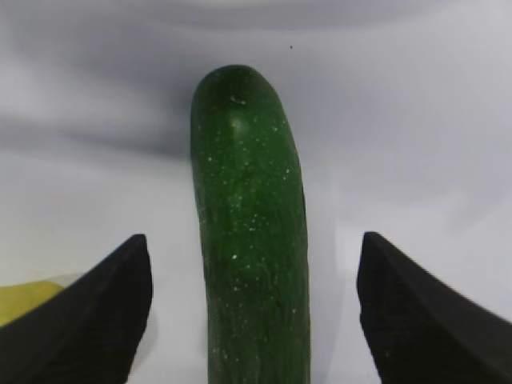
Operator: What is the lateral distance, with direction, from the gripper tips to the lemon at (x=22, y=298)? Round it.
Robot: 7 cm left or so.
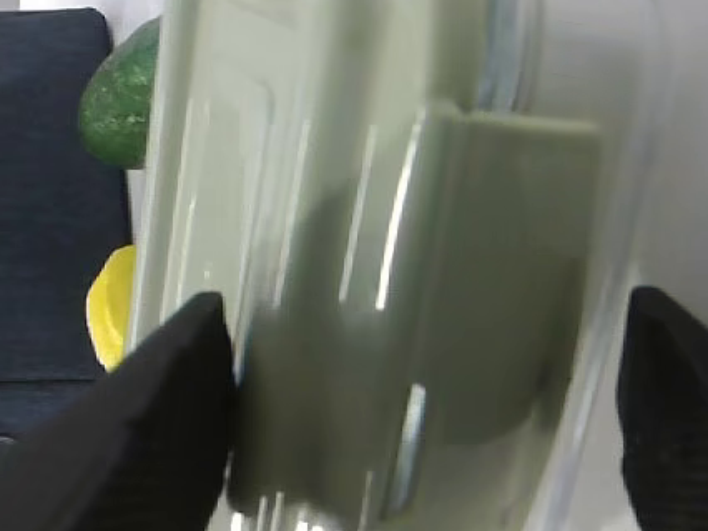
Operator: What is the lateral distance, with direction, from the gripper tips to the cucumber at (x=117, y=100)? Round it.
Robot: 11 cm left or so.
